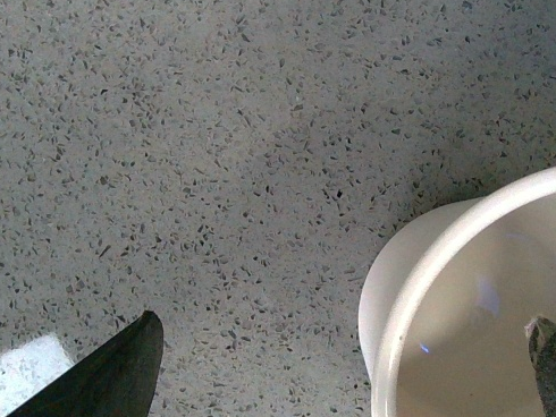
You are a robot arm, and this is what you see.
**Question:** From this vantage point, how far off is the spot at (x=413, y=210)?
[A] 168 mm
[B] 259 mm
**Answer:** A

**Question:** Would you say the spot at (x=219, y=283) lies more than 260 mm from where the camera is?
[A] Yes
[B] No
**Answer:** B

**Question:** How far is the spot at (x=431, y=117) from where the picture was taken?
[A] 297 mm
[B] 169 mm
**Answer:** B

